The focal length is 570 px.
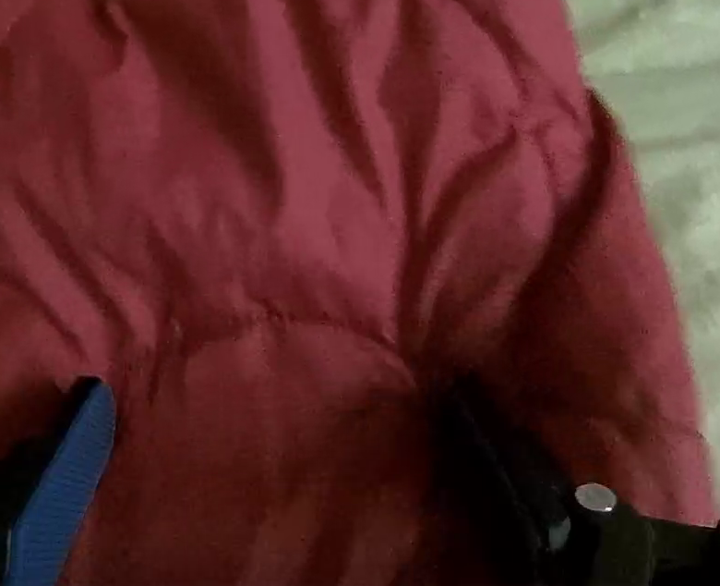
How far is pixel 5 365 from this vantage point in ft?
0.345

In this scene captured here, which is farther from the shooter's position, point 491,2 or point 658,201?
point 658,201

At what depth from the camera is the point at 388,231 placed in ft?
0.405

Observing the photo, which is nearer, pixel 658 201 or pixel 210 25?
pixel 210 25

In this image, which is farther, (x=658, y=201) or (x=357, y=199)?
(x=658, y=201)

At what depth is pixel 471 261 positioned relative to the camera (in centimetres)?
12.3

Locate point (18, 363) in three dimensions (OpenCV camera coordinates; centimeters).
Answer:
(-7.3, 1.7, 10.6)

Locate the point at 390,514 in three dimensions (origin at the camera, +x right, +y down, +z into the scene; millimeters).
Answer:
(7, 42, 103)

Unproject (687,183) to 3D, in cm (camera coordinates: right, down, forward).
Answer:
(13.3, -3.9, 19.7)

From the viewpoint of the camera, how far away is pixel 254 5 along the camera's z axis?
11.7cm

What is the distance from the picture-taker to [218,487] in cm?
10.4

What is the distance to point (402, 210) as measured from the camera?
0.409 ft

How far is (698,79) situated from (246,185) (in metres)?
0.226

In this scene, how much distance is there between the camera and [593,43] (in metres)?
0.242

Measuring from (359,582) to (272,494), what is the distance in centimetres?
2.4

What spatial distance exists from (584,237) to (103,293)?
10.8 cm

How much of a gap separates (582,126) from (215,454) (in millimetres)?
117

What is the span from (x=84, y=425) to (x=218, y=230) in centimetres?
4.9

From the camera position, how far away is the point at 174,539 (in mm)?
98

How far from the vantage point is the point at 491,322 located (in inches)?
4.77
